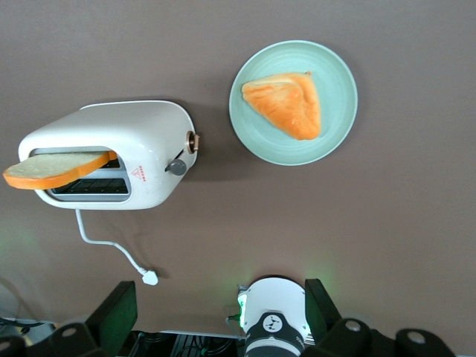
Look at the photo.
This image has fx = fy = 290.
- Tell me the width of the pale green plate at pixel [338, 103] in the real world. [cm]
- Somewhere near 20 cm.
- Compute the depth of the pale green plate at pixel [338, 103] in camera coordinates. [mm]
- The camera is 450 mm from the pale green plate at pixel [338, 103].
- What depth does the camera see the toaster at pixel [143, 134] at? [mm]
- Roughly 378 mm from the viewpoint.
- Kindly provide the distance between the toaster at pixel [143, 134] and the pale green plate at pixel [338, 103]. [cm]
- 30 cm or so.
